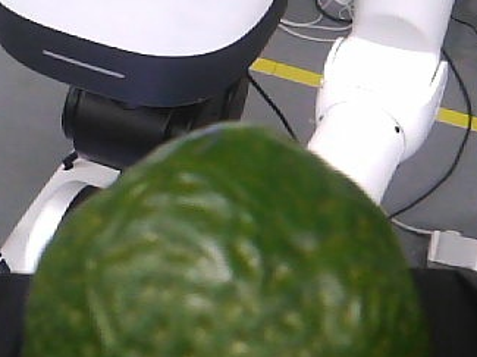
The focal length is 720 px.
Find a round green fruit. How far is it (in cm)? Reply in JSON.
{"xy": [225, 351], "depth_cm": 7.7}
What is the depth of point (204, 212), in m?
0.08
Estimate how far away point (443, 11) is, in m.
0.58
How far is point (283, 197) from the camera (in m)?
0.09
